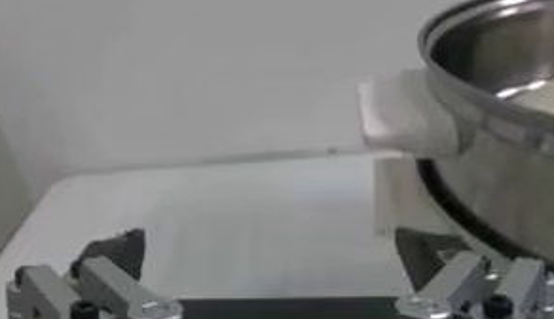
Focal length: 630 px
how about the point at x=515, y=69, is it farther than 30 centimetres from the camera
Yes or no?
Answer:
yes
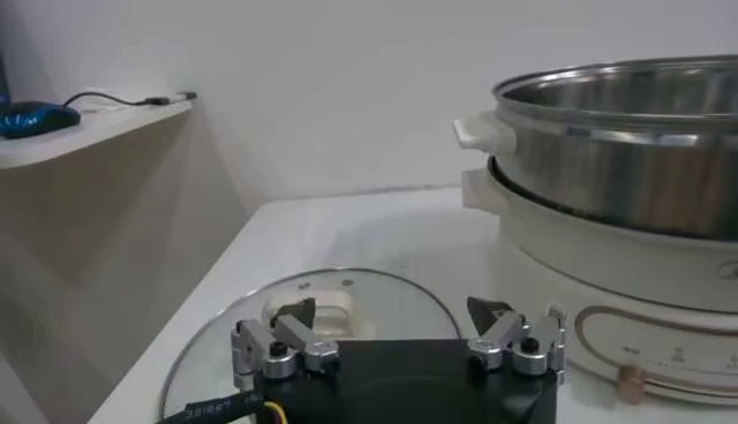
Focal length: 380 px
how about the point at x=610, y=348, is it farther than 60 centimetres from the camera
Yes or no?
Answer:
no
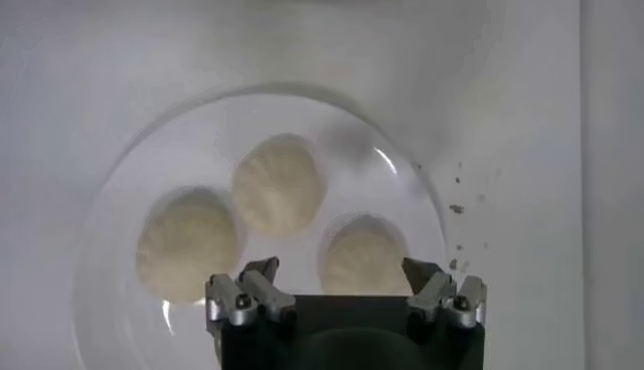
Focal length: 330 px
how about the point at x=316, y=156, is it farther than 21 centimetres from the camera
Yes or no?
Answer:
yes
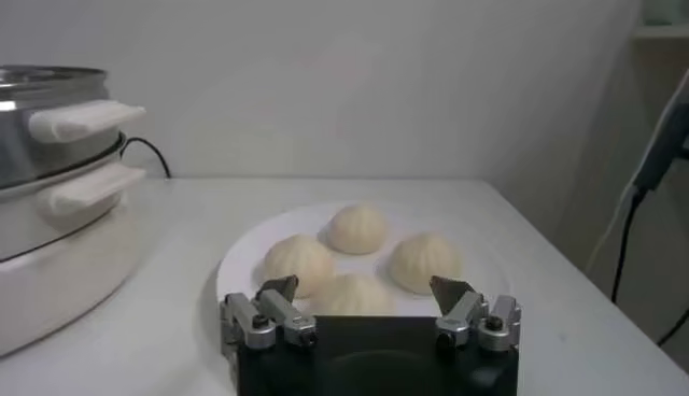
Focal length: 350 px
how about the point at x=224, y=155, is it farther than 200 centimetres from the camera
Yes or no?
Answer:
no
